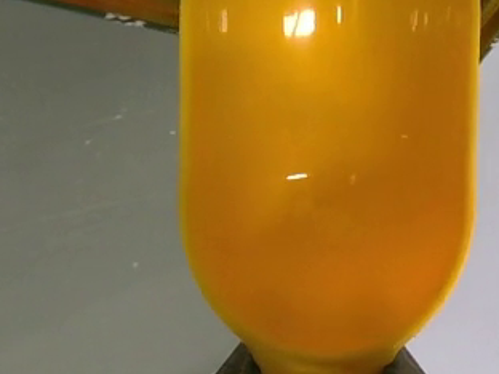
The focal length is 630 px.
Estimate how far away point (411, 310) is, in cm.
11.1
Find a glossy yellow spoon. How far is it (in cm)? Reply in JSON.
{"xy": [330, 27], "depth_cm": 9.9}
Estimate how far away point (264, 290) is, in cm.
10.7
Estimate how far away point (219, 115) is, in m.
0.10
